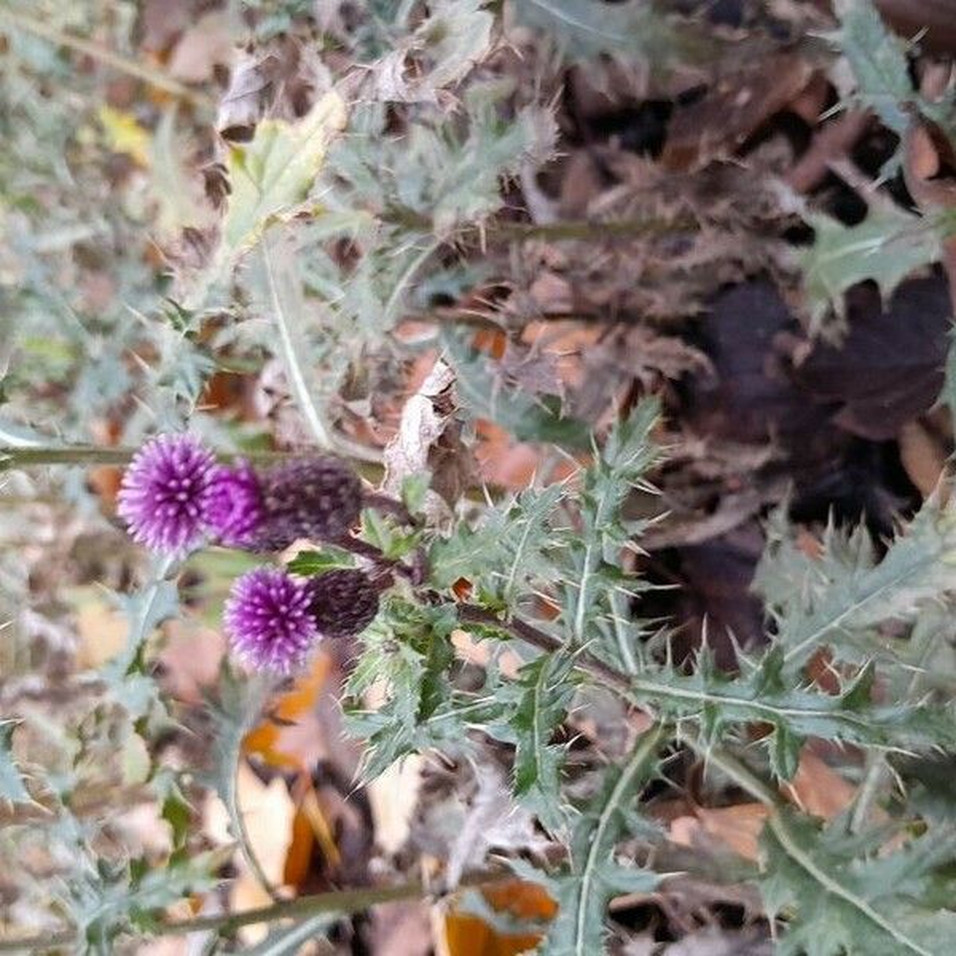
How far is the serrated leaf at pixel x=791, y=706 away from the point at x=252, y=622, in millimeters? A rough figure will do. Tell me briefly.
Answer:
Around 91 millimetres, point to point.
Does the camera see the point at x=649, y=322 from a shorter distance than the serrated leaf at pixel x=791, y=706?
Answer:
no
What distance is the point at x=336, y=593 from the camera at, in millimeters? A rough figure will do. Tell me briefly.
Answer:
Close to 308 millimetres.
Which of the point at x=252, y=622 and the point at x=574, y=23 is at the front, depth-wise? Answer in a sentence.
Answer:
It's the point at x=252, y=622.
The point at x=574, y=23 is how far from the point at x=649, y=322, in millimeters? A rough figure will do. Tell me briefly.
Answer:
82 millimetres
